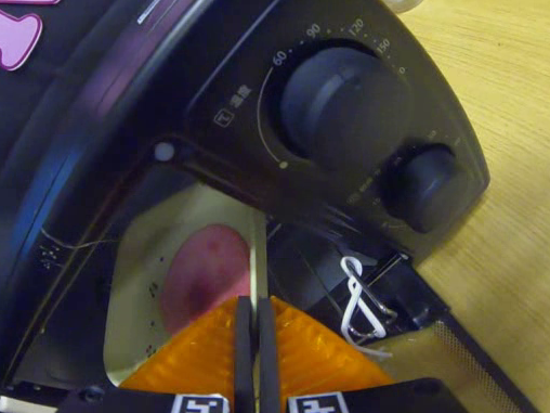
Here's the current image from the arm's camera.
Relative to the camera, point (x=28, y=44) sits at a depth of 16.9 inches.
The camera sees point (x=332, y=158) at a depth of 3.8 inches.
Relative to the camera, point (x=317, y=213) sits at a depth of 4.8 inches.
